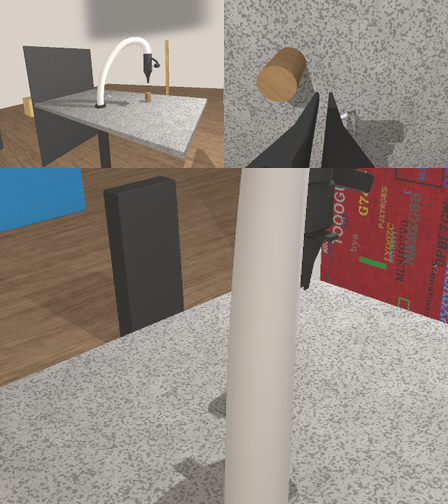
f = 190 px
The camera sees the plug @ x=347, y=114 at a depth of 33.9 cm.
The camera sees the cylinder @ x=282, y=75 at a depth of 22.8 cm.
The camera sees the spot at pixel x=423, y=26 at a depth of 27.8 cm.
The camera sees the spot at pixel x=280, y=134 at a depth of 36.8 cm.
